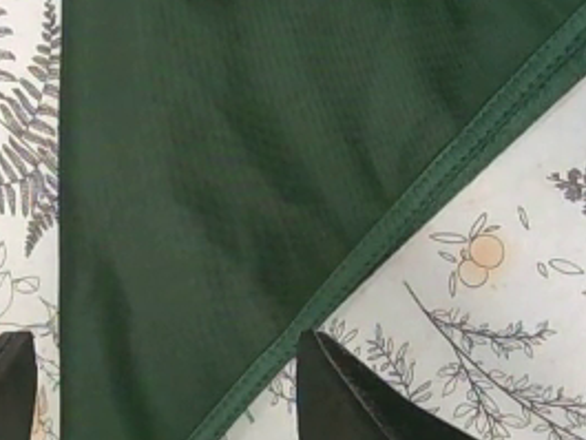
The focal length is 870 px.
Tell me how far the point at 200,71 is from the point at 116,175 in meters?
0.04

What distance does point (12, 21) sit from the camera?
308 millimetres

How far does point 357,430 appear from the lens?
104 mm

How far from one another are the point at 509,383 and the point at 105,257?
0.436 feet

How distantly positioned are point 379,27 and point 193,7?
0.06 metres

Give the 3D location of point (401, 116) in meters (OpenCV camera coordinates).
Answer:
(0.032, -0.031, 0.270)

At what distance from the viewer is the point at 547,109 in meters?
0.26

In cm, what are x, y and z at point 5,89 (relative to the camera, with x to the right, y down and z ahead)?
(-10.4, -4.8, 30.6)

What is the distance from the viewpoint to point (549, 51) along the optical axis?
0.857 feet

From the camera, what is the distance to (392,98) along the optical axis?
0.891ft

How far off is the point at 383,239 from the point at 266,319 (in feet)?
0.14

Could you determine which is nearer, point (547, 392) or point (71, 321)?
point (547, 392)

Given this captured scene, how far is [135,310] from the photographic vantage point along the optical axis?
285mm

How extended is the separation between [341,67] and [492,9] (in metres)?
0.05

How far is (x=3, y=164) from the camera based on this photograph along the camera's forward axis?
30.5cm

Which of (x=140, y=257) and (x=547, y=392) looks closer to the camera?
(x=547, y=392)

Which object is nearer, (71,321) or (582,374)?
(582,374)

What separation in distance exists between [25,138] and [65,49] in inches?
1.38

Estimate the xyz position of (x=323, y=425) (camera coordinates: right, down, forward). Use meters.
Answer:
(0.004, 0.029, 0.125)

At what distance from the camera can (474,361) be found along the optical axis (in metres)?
0.26

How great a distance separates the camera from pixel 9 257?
30.2 centimetres
